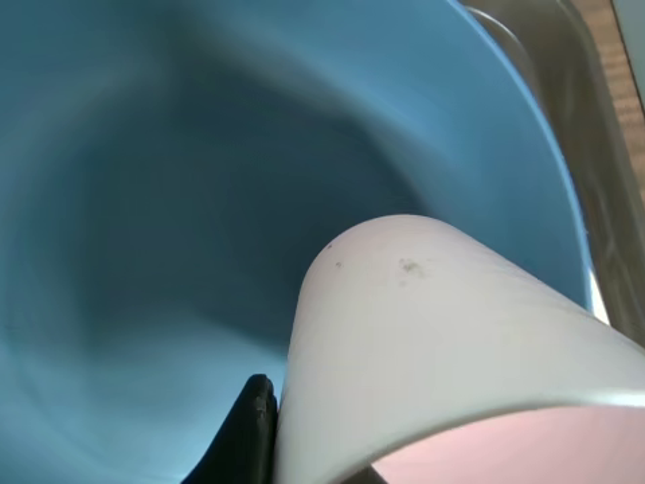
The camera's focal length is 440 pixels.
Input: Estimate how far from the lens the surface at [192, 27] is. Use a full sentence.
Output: The estimated depth of the surface at [192, 27] from the camera is 0.12 meters.
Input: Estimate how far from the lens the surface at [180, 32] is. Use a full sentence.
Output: The estimated depth of the surface at [180, 32] from the camera is 0.12 meters.
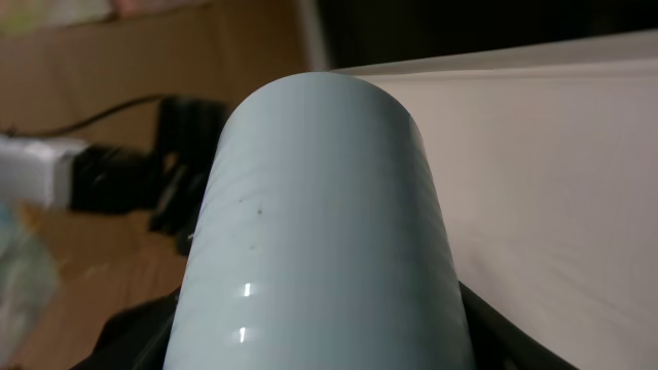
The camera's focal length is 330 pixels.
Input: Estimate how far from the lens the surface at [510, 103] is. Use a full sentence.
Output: The estimated depth of the surface at [510, 103] from the camera is 0.36 meters.
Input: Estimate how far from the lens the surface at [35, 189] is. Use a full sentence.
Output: The estimated depth of the surface at [35, 189] from the camera is 0.30 meters.
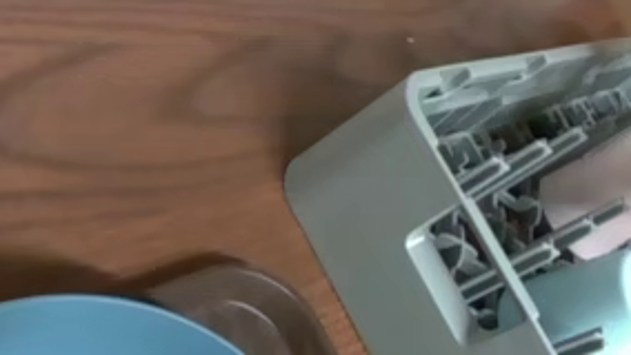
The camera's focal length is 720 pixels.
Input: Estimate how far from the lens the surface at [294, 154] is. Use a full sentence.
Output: The estimated depth of the surface at [294, 154] from the camera is 0.44 meters.
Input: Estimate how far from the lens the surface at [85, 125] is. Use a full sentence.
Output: The estimated depth of the surface at [85, 125] from the camera is 0.36 meters.
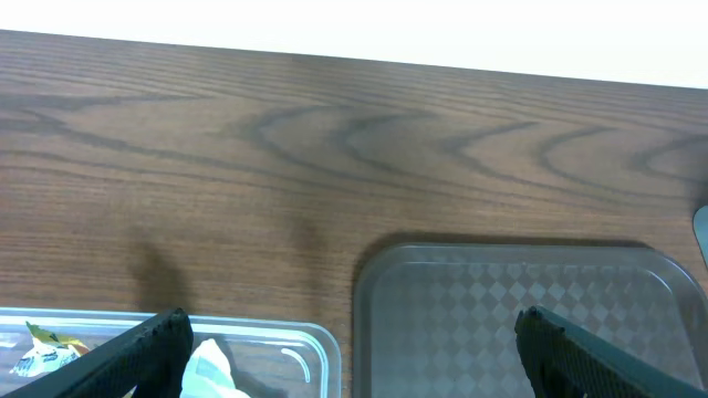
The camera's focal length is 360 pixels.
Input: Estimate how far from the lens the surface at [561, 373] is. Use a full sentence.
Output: The estimated depth of the surface at [561, 373] from the camera is 0.08 meters.
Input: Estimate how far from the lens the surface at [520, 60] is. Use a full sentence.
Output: The estimated depth of the surface at [520, 60] from the camera is 0.39 meters.
